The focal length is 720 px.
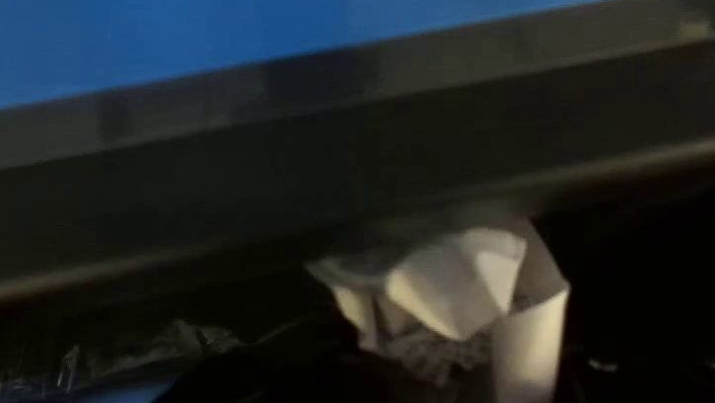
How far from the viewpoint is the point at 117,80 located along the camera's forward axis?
0.321ft

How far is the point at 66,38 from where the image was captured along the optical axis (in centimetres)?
9.9

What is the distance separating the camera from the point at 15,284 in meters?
0.090

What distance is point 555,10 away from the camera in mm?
107

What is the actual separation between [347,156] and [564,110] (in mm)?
30

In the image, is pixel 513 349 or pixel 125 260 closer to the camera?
pixel 125 260

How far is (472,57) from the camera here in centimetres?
10.4

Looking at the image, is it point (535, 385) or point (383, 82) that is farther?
point (535, 385)

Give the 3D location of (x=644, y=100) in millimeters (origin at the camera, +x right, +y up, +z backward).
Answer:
(39, 14, -105)

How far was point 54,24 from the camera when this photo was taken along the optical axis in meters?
0.099

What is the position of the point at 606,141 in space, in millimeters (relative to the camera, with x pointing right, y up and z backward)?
(33, 8, -103)

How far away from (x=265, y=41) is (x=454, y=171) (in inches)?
1.24

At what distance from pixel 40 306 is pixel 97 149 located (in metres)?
0.023

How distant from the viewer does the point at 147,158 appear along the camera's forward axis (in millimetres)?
96

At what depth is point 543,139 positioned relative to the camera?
102 millimetres

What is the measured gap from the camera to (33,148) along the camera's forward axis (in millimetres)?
95

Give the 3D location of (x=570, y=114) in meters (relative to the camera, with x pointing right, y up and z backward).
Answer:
(0.029, 0.012, -0.103)

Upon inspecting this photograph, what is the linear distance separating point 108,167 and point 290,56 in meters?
0.029
